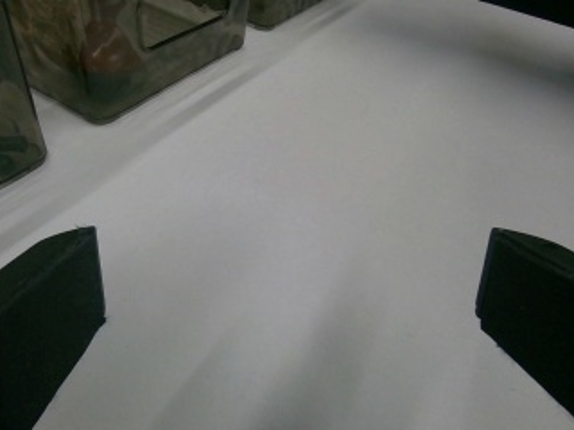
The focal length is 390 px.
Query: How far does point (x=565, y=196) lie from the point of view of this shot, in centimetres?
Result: 25.0 centimetres
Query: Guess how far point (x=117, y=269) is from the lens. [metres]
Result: 0.154 metres
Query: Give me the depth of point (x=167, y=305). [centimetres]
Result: 14.8 centimetres
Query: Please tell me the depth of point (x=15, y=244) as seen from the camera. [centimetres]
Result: 15.1 centimetres
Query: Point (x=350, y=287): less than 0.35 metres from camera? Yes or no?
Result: yes
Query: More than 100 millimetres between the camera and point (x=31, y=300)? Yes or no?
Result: no
